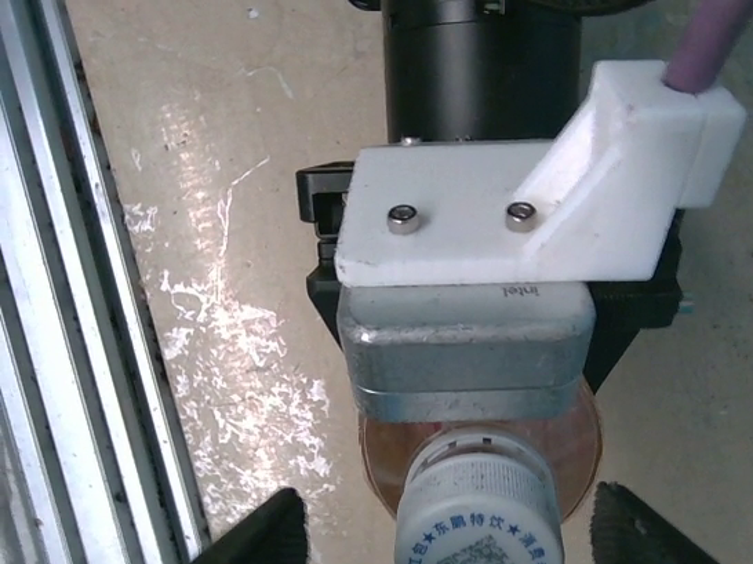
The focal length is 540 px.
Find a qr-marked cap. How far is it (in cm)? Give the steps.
Position in the image: (479, 548)
Opposite edges: (397, 528), (559, 528)
Size in the image = 559 - 397 = 162 px
Actual size ≈ 2.8 cm
Distance from the camera = focal length · actual size / size in the image = 540 · 2.8 / 162 = 9.3 cm
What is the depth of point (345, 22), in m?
0.27
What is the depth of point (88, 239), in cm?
28.4
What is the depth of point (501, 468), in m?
0.10
